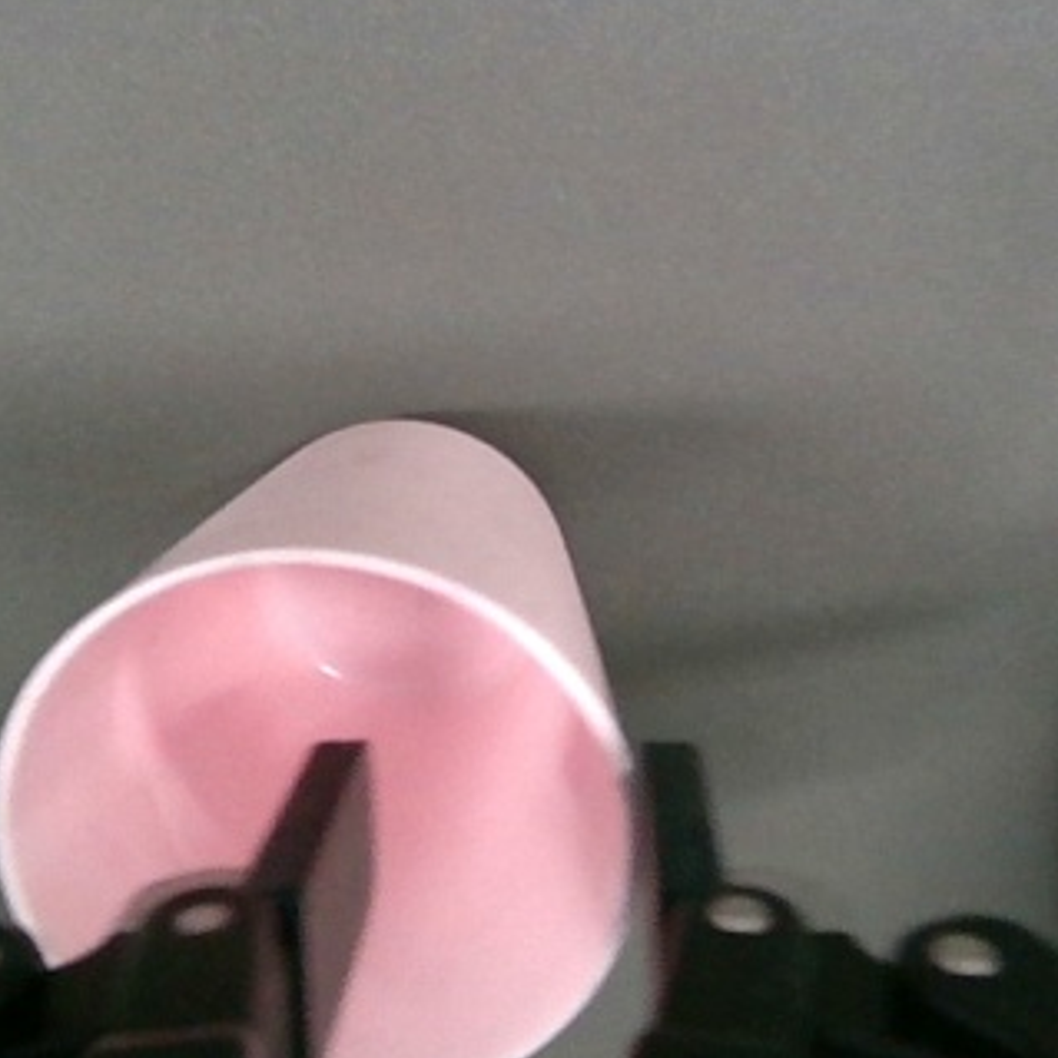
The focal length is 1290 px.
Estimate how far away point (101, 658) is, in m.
0.16
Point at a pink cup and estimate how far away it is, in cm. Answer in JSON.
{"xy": [502, 827], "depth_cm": 18.4}
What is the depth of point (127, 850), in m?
0.16
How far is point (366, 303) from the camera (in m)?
0.21
